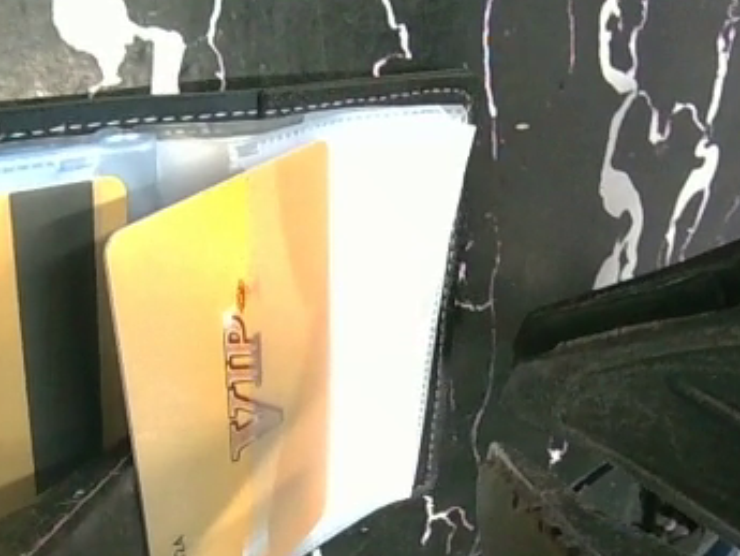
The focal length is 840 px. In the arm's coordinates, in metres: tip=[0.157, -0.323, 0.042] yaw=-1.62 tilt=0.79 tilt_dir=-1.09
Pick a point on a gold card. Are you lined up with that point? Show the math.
Gold card: pixel (222, 275)
Spot straight below the gripper: (276, 429)
Offset right in the picture ≈ -0.010 m
Offset up in the picture ≈ 0.035 m
Picture right, in the arm's axes = (cos(yaw), sin(yaw)) = (cos(-1.62), sin(-1.62)) = (-0.049, -0.999)
Picture up, in the arm's axes = (-sin(yaw), cos(yaw)) = (0.999, -0.049)
Move = offset right × picture right + offset up × picture up = -0.010 × (-0.049, -0.999) + 0.035 × (0.999, -0.049) = (0.035, 0.008) m
Target = tip + move = (0.157, -0.323) + (0.035, 0.008) = (0.192, -0.315) m
Length of the move = √(0.035² + 0.008²) = 0.036 m
Lined up (within 0.02 m)? 0.036 ≥ 0.02, so no
